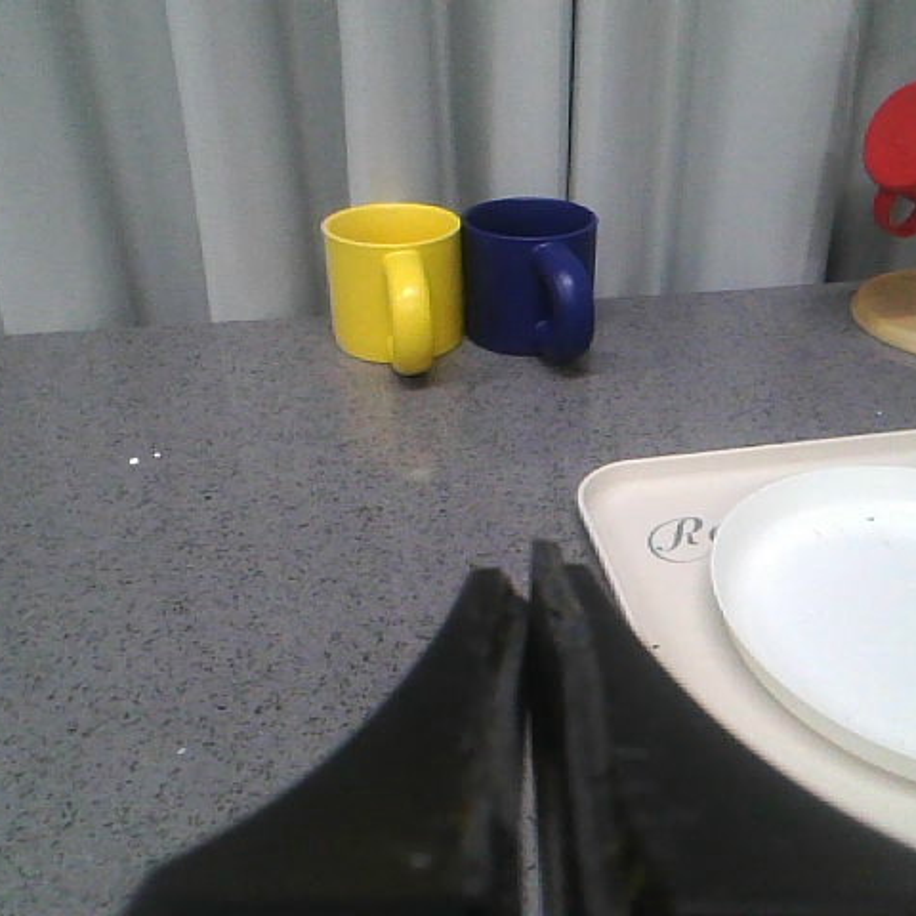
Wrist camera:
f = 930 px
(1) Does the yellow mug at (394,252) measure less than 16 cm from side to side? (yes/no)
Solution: Yes
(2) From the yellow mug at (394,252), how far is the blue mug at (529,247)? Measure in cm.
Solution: approx 8.2 cm
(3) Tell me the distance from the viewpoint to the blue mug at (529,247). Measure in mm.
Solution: Estimated at 571 mm.
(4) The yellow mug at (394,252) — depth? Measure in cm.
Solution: I'd estimate 56.2 cm.
